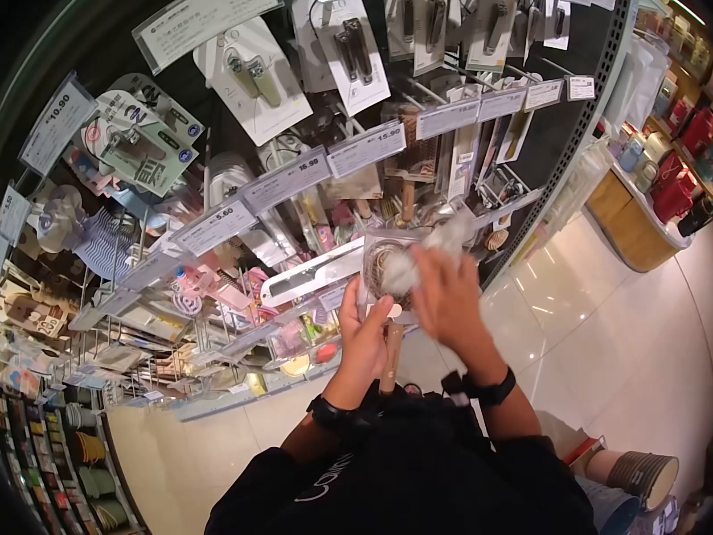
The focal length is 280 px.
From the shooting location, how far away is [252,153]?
1.369 ft

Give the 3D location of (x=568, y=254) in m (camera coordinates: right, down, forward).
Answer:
(2.138, -0.130, 2.165)

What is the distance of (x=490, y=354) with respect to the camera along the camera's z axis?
313 mm

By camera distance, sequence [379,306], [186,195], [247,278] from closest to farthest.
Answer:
[379,306], [186,195], [247,278]

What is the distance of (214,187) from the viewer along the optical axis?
0.348 m

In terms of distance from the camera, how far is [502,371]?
0.312m

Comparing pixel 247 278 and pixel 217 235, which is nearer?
pixel 217 235

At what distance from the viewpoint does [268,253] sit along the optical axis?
544mm

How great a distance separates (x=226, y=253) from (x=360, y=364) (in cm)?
38.5

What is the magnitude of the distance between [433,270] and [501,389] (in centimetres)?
19.3

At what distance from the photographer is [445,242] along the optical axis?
0.323 metres

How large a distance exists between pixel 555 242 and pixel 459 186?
2.442 meters

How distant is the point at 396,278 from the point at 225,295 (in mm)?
343

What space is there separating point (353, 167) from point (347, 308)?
0.179 meters

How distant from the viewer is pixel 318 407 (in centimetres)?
33.5

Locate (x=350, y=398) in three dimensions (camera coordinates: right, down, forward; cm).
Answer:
(-0.9, 17.2, 33.4)

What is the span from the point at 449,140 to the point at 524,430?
18.91 inches

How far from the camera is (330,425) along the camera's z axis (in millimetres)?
325

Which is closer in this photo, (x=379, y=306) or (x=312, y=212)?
(x=379, y=306)

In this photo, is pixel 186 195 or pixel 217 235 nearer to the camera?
pixel 217 235

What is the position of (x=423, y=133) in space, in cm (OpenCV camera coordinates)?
(7.6, -15.5, 28.4)

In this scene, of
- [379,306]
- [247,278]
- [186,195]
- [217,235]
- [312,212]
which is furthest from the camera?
[247,278]

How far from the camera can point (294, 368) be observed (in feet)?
4.186
